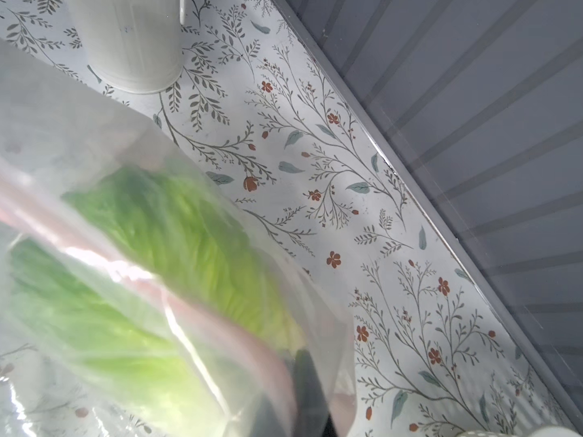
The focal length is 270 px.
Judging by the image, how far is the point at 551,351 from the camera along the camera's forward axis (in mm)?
350

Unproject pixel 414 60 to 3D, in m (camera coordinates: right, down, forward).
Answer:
(0.145, -0.173, 0.314)

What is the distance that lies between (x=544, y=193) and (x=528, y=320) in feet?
0.572

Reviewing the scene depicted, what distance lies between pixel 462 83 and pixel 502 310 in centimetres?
27.0

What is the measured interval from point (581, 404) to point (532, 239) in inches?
8.98

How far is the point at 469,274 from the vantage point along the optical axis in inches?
13.72

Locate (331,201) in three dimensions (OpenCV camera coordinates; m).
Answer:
(0.046, -0.019, 0.313)

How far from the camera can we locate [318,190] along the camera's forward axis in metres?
0.313

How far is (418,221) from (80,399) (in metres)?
0.363

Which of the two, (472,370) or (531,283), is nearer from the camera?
(472,370)

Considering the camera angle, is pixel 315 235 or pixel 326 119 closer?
pixel 315 235

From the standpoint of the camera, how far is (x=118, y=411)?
7.92 inches

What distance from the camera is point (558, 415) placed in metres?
0.324

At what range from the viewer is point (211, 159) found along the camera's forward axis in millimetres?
283

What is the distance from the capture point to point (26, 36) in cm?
26.2

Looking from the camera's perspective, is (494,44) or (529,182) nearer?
(494,44)

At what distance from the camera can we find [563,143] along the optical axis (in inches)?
9.75

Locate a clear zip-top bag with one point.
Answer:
(46,120)
